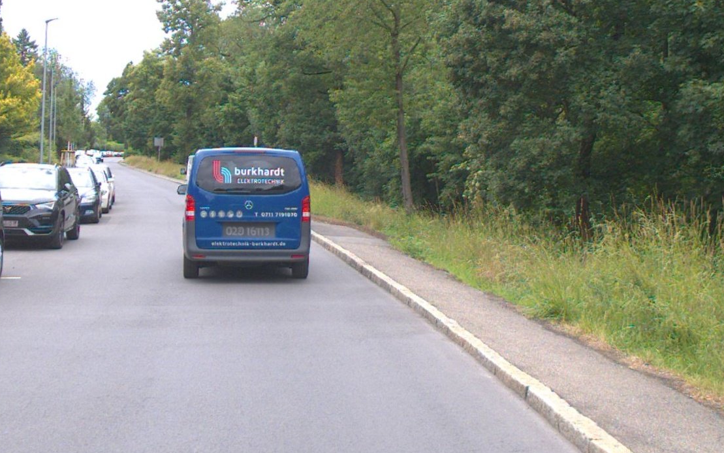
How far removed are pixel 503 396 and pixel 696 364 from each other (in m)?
2.07

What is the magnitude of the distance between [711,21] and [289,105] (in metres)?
58.9

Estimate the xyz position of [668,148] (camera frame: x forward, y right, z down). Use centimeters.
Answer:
(2245, 643, -157)

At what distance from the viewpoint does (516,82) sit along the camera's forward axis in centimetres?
2253

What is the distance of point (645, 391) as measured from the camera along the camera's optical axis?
273 inches

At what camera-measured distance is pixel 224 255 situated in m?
14.5

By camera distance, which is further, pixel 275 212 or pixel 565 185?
pixel 565 185

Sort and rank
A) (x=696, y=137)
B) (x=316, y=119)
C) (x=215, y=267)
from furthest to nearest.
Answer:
(x=316, y=119)
(x=696, y=137)
(x=215, y=267)

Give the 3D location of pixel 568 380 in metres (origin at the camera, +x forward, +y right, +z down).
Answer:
(6.86, 1.32, 0.94)

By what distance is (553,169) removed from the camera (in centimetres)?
2115

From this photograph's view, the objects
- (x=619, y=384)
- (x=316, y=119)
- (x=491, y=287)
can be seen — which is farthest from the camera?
(x=316, y=119)

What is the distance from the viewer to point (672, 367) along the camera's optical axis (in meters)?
8.08

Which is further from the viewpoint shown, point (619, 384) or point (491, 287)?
point (491, 287)

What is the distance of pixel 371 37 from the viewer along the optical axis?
1414 inches

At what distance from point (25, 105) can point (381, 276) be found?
6088 cm

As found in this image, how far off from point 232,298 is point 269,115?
2573 inches

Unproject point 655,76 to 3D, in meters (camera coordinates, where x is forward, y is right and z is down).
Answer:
(22.26, 6.14, -2.99)

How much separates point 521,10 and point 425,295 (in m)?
10.4

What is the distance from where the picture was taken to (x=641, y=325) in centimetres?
1081

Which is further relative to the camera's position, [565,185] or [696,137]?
[565,185]

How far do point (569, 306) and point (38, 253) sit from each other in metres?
9.12

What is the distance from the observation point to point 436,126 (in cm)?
4172

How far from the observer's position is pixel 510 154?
71.4 feet
